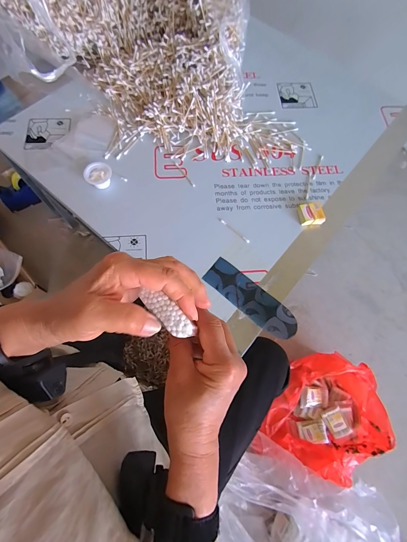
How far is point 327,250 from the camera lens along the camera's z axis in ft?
3.473

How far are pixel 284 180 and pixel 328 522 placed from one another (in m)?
0.791

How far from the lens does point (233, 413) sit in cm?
43.7

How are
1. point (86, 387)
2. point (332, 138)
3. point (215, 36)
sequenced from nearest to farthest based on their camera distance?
point (86, 387), point (215, 36), point (332, 138)

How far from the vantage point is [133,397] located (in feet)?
1.131

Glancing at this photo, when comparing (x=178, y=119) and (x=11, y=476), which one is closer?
(x=11, y=476)

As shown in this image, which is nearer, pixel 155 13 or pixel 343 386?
pixel 155 13

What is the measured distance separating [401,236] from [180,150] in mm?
1009

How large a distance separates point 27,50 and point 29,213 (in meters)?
0.559

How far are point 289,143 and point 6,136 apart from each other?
2.115ft

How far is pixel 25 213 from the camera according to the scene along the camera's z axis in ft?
3.372

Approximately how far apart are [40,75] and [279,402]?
984 millimetres

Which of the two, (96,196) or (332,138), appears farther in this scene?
(332,138)

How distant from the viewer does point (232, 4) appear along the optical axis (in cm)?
54.3

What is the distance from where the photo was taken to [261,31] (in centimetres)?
78.9

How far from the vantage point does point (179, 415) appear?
22.3 centimetres

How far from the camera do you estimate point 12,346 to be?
0.737ft

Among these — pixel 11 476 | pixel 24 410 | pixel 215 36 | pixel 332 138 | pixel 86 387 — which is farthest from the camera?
pixel 332 138

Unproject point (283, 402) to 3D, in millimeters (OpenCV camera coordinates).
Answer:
(232, 385, 776)

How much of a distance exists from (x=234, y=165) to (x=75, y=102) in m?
0.407

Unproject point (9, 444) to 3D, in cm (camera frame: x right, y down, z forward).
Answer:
(-13.0, 11.6, 17.8)

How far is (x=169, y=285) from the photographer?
21.7cm

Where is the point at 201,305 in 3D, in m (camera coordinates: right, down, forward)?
(-0.002, 0.032, 0.249)
